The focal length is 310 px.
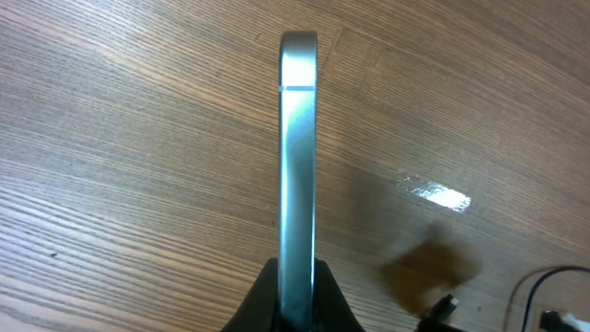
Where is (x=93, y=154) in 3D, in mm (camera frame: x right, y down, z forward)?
(-162, -9, 250)

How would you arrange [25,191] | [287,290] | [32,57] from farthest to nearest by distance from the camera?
[25,191]
[32,57]
[287,290]

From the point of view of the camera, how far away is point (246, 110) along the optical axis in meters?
0.256

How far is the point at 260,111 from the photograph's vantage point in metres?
0.258

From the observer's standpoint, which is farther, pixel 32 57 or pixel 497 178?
pixel 497 178

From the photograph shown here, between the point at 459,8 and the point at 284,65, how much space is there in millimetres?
264

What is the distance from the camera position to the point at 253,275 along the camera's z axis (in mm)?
297

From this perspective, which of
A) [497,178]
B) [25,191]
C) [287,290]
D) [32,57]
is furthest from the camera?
[497,178]

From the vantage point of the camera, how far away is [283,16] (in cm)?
24.2

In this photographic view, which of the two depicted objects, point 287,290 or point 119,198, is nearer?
point 287,290

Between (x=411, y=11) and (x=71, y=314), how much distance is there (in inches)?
15.76

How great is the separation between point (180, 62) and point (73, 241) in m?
0.179

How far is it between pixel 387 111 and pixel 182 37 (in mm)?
178

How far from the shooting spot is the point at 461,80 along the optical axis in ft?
0.900

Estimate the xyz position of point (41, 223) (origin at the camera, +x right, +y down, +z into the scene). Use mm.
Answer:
(-211, 48, 259)

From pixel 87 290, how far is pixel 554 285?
1.622 ft

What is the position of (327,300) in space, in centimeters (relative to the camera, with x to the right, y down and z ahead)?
(0.7, 2.9, 6.7)

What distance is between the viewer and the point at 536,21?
26.9 centimetres

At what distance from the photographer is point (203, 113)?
0.829 feet

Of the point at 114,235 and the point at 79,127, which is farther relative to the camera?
the point at 114,235

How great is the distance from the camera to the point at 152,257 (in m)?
0.280

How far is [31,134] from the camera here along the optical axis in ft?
0.786

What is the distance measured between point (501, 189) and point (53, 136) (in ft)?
1.332
